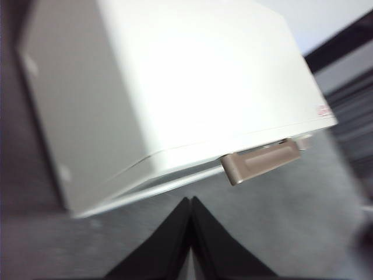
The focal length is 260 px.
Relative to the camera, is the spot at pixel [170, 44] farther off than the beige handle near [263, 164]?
No.
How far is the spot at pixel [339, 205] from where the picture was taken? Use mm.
Roughly 782 mm.
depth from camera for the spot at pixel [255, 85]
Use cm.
Roughly 28 cm.
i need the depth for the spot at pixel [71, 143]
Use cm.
Roughly 24 cm.
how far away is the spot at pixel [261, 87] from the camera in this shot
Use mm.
Roughly 288 mm.
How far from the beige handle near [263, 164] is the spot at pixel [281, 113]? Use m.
Roughly 0.07 m.
